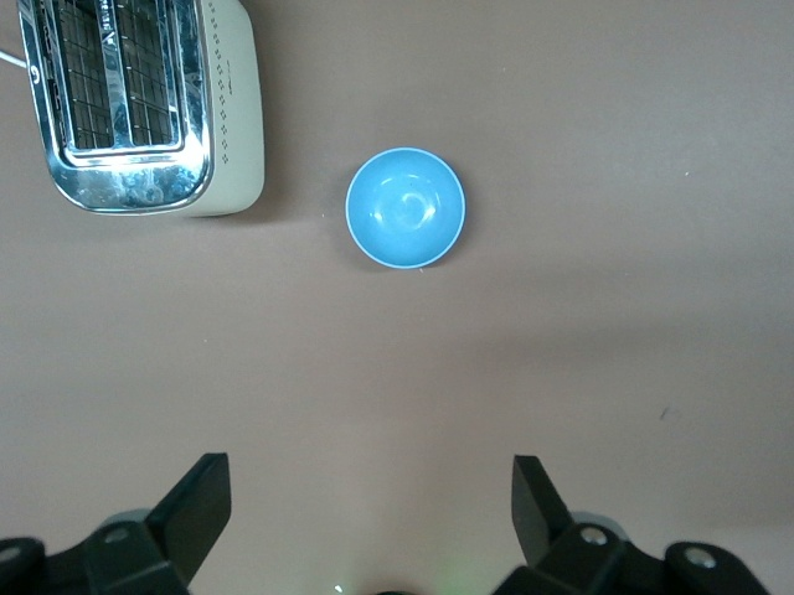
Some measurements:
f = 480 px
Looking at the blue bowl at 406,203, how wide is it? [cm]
13.5 cm.
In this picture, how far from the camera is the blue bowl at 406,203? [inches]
22.6 in.
